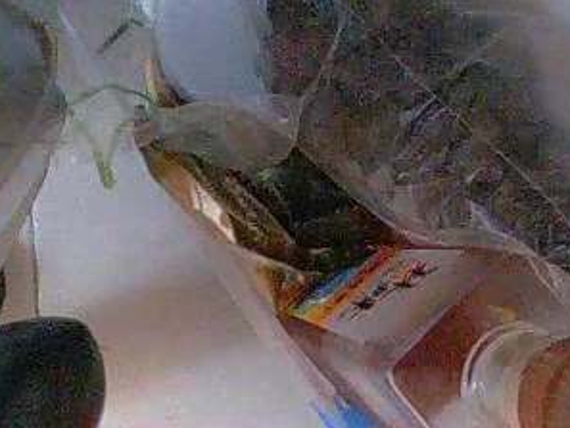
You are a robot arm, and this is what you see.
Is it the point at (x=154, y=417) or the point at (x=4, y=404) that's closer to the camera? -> The point at (x=4, y=404)
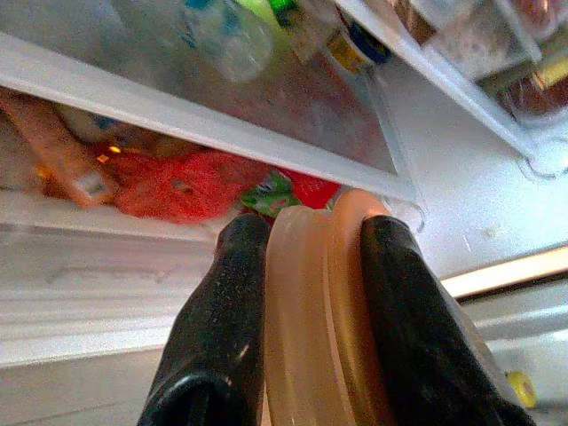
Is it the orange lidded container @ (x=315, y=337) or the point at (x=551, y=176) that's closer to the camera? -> The orange lidded container @ (x=315, y=337)
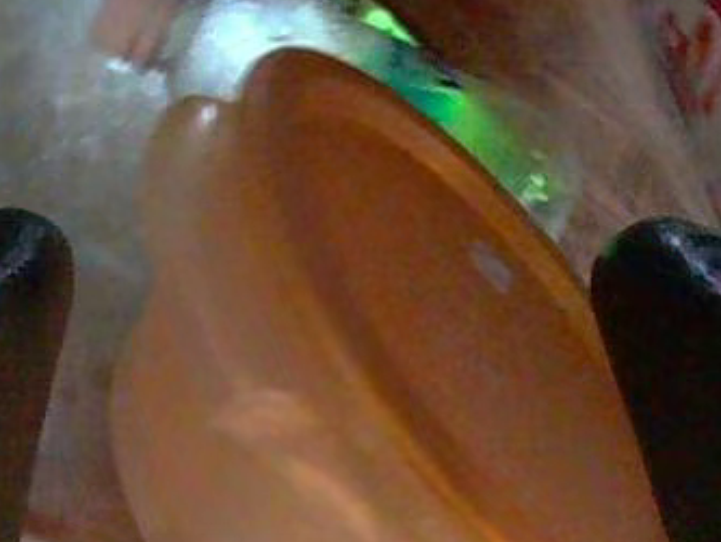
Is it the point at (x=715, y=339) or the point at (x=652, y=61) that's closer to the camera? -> The point at (x=715, y=339)
